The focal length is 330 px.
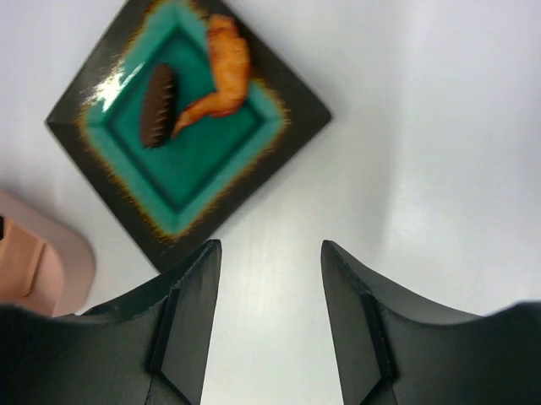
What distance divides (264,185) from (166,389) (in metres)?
0.22

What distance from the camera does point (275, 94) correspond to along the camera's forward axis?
0.26 metres

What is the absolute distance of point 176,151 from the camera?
303 millimetres

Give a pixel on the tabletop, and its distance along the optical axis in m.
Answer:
[439,127], 0.247 m

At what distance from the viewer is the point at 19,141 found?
36.8 centimetres

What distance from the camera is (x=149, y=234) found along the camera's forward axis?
0.31 m

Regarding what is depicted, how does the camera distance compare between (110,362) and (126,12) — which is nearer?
(110,362)

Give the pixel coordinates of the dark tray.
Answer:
(279,94)

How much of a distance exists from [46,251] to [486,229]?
42.9 cm

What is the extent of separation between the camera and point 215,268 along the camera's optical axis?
0.14 metres

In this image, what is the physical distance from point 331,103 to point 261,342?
0.22 metres

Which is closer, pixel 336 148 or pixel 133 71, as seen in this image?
pixel 336 148

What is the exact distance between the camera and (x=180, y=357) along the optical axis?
0.289 feet

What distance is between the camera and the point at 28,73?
0.36 metres

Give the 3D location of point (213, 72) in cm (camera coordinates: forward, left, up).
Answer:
(26.5, 4.9, 10.8)

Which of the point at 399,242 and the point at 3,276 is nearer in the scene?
the point at 399,242

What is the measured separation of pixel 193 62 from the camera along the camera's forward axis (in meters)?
0.29

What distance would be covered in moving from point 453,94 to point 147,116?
0.801 ft

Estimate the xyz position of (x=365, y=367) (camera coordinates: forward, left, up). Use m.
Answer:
(0.081, -0.023, -0.040)
